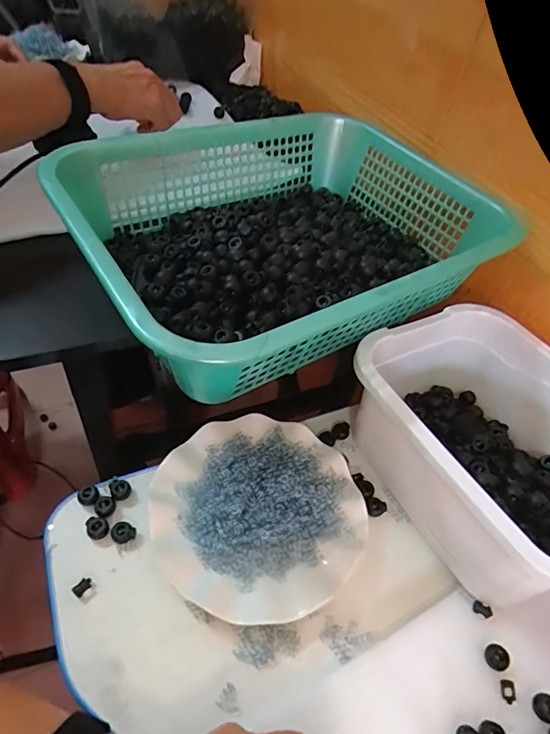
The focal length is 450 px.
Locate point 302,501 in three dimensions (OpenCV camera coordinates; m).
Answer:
(0.024, 0.119, 0.396)

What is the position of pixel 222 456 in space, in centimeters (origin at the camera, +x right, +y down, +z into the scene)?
(-5.0, 8.6, 43.1)

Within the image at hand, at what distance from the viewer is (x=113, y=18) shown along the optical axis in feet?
2.272

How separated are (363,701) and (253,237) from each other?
38.6 centimetres

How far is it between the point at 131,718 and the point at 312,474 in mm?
222

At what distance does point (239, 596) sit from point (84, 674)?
121 mm

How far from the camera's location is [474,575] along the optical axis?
1.212ft

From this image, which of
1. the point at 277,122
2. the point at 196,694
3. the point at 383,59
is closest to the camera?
the point at 196,694

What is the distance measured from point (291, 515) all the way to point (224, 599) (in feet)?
0.281

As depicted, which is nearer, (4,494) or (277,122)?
(277,122)

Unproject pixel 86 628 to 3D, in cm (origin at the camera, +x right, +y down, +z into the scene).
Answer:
(-14.3, 19.9, 34.1)

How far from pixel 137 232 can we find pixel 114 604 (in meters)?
0.358

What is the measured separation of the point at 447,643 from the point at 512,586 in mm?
69

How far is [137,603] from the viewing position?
13.95 inches

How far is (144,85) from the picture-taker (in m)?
0.546

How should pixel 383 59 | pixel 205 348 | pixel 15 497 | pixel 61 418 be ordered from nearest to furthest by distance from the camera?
pixel 205 348, pixel 383 59, pixel 15 497, pixel 61 418

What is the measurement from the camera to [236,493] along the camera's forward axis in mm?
390

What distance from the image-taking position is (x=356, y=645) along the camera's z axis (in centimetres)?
35.2

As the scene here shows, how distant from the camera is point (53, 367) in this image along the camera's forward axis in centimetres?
133.4

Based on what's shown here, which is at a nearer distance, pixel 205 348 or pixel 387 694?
pixel 205 348

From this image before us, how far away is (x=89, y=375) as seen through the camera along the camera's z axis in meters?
0.600

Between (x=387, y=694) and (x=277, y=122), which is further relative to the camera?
(x=277, y=122)

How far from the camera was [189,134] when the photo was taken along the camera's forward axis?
0.479 m
